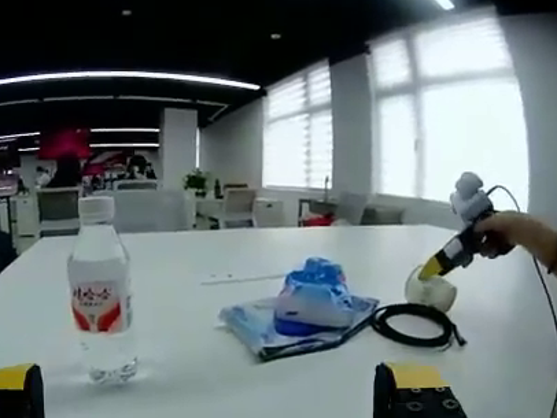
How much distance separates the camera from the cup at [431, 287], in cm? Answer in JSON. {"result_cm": 43.5}
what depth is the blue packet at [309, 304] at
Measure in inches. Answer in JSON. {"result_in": 14.1}
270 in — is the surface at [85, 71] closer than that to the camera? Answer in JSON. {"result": true}
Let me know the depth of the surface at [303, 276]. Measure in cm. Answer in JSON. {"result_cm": 40.9}
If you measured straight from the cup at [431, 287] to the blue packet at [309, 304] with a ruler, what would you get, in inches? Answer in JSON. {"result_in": 9.4}
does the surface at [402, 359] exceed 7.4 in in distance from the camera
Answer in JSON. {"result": true}
